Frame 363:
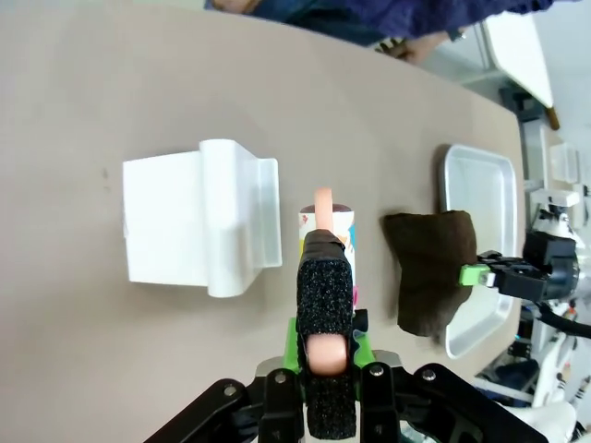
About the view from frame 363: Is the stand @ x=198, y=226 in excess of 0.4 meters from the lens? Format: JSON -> {"answer": false}
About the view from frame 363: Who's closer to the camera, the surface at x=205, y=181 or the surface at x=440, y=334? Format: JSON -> {"answer": "surface at x=205, y=181"}
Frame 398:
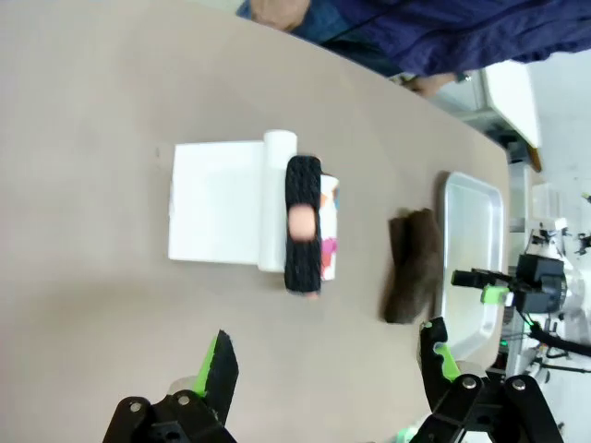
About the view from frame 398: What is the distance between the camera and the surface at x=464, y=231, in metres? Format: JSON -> {"answer_m": 0.586}
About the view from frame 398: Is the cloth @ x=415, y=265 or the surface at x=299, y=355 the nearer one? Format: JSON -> {"answer": "surface at x=299, y=355"}
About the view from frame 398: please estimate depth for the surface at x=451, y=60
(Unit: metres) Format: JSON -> {"answer_m": 0.461}
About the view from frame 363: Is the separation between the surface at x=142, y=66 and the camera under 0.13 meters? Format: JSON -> {"answer": false}
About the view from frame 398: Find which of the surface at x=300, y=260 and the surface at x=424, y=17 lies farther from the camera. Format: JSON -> {"answer": "surface at x=424, y=17"}
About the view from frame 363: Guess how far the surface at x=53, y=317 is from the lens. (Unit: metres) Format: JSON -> {"answer_m": 0.236}
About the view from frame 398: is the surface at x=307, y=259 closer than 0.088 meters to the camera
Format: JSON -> {"answer": false}
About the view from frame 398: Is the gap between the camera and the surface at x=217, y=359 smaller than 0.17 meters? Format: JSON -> {"answer": true}
